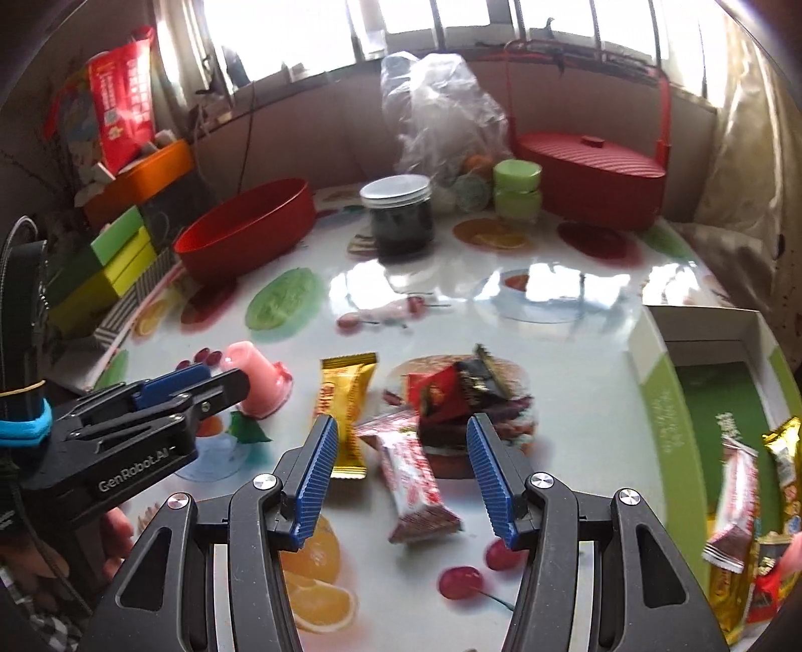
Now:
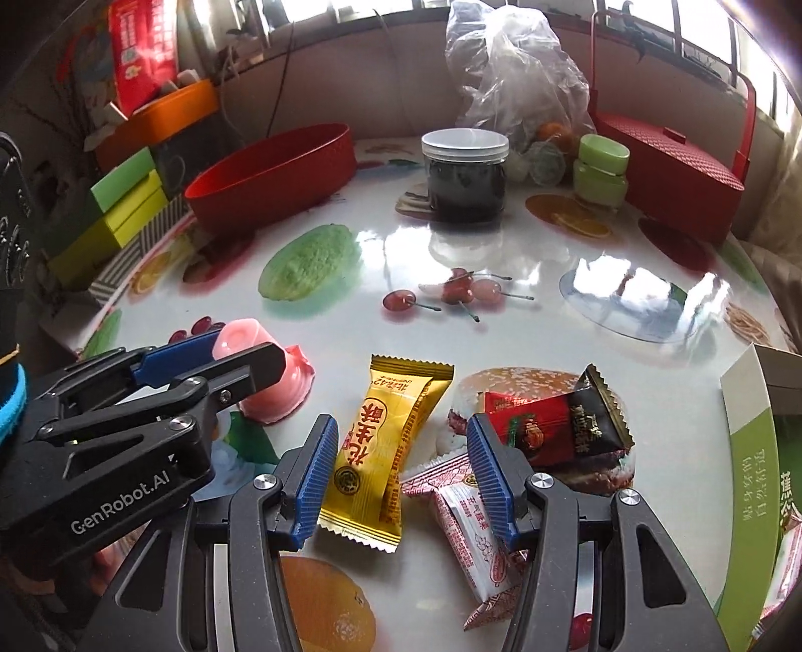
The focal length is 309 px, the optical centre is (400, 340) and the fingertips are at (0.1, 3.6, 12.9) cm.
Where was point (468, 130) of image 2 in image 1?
[398, 177]
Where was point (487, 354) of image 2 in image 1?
[414, 349]
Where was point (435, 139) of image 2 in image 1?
[371, 190]
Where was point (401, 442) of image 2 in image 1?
[347, 405]
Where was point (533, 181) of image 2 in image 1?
[460, 209]
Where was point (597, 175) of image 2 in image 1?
[512, 195]
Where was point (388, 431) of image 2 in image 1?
[339, 397]
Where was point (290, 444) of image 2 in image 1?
[286, 440]
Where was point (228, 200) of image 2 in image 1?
[213, 254]
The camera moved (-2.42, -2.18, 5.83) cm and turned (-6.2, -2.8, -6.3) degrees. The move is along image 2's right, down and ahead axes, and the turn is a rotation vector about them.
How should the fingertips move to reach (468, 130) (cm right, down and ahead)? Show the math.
In image 1: (398, 177)
Lens distortion: too large to triangulate
Depth by eye ≈ 21.8 cm
Right of the camera ≈ 5.9 cm
Down from the camera ≈ -18.3 cm
Offset = (right, down, depth) - fingertips = (5.9, -18.3, 21.8) - (0.1, 3.6, 12.9) = (5.8, -21.9, 8.9) cm
Is that point where the fingertips would close? no
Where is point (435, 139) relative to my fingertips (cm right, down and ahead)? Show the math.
In image 1: (371, 190)
Lens distortion: too large to triangulate
Depth by eye ≈ 20.6 cm
Right of the camera ≈ 2.8 cm
Down from the camera ≈ -16.0 cm
Offset = (right, down, depth) - fingertips = (2.8, -16.0, 20.6) - (0.1, 3.6, 12.9) = (2.7, -19.6, 7.7) cm
Is that point where the fingertips would close? no
